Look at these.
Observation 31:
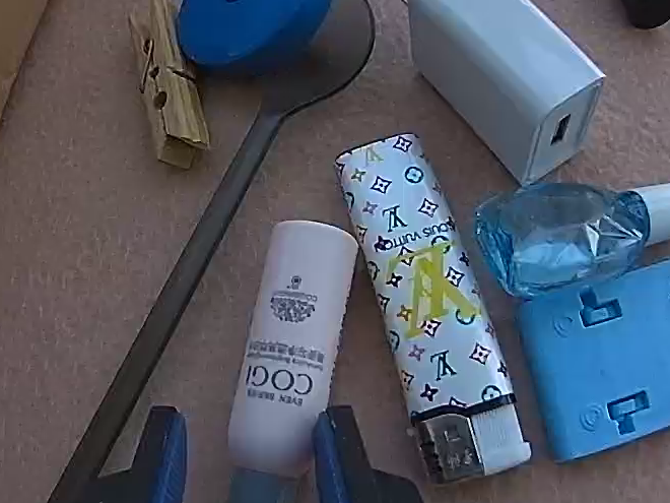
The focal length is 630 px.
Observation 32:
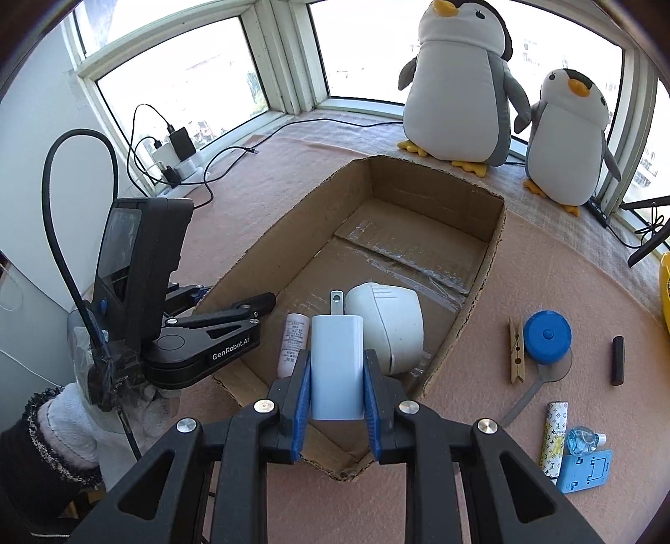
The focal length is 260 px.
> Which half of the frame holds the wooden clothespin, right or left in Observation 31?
Left
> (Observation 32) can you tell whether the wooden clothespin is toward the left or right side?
Right
